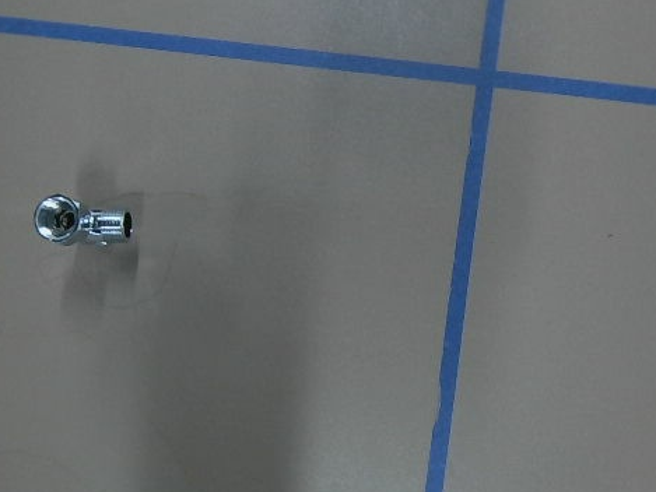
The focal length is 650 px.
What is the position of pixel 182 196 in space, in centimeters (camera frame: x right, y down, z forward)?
(-8.7, -3.0, 38.6)

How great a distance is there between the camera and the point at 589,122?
0.383 metres

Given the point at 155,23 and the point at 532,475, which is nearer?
the point at 532,475

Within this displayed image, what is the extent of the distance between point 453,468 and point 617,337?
121 mm

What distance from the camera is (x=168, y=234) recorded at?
0.385 metres

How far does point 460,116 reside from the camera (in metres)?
0.385

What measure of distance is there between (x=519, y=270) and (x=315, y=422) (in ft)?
0.488

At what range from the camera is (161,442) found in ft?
1.233

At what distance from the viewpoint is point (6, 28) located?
1.300 ft

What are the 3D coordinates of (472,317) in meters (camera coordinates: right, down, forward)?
(0.084, 0.042, 0.377)

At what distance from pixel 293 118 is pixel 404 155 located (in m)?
0.070

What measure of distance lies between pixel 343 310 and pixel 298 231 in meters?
0.054

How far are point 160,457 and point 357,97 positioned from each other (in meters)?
0.243

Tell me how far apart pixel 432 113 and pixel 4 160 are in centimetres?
26.0

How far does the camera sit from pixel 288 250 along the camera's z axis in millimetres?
382

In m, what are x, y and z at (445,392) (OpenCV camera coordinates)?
(0.068, 0.085, 0.374)

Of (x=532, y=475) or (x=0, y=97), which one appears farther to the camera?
(x=0, y=97)

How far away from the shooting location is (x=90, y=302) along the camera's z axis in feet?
1.256

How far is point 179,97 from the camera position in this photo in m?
0.391

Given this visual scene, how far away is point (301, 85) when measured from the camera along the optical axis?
38.9 centimetres
